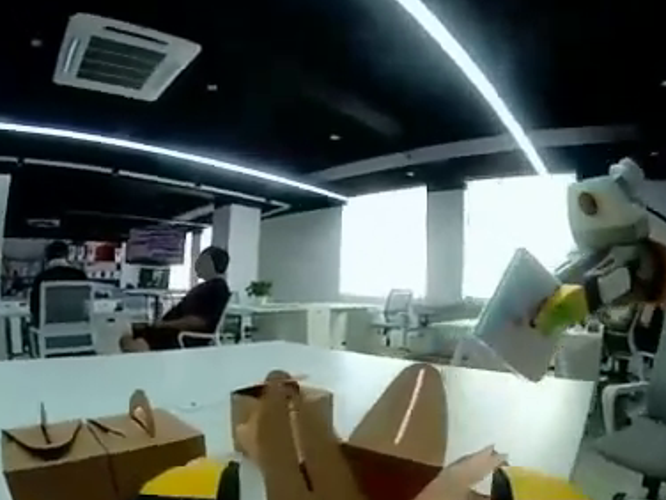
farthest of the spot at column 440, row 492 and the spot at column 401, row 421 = spot at column 401, row 421
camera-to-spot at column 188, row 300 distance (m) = 2.6
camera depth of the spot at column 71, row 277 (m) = 2.2
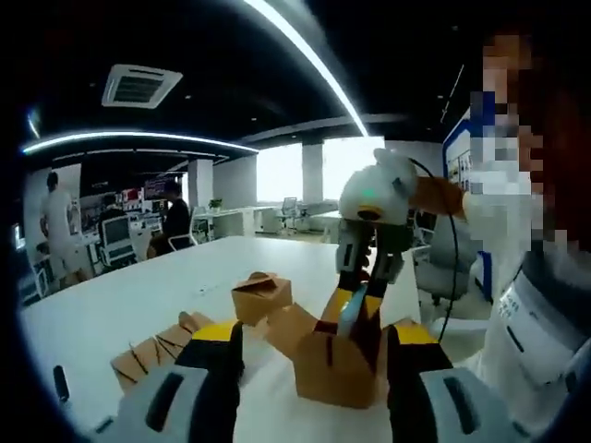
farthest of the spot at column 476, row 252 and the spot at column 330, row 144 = spot at column 330, row 144
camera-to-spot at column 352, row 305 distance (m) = 0.2
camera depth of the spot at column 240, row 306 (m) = 0.4
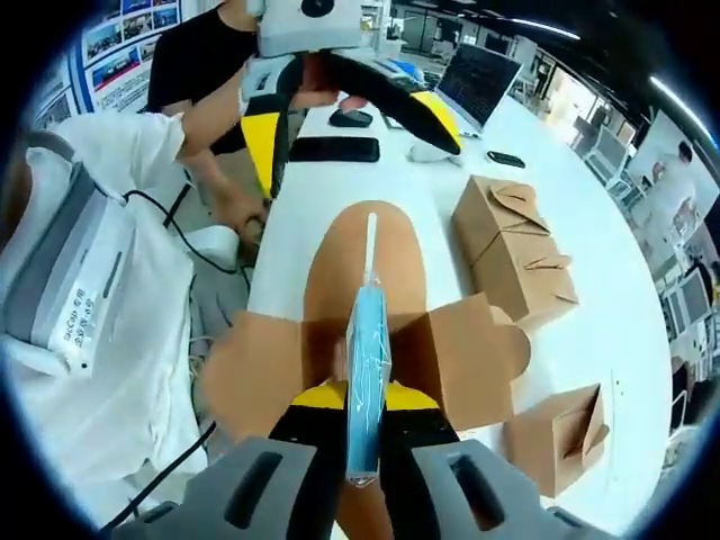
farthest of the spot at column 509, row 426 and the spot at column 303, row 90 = spot at column 509, row 426
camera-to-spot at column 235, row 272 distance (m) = 0.4
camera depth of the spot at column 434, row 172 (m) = 0.4
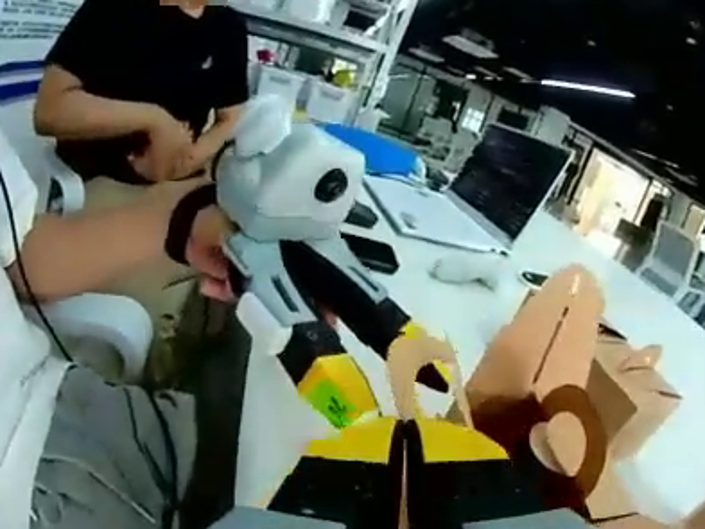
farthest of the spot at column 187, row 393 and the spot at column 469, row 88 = spot at column 469, row 88
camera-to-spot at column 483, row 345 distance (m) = 0.4
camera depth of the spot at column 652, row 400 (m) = 0.2
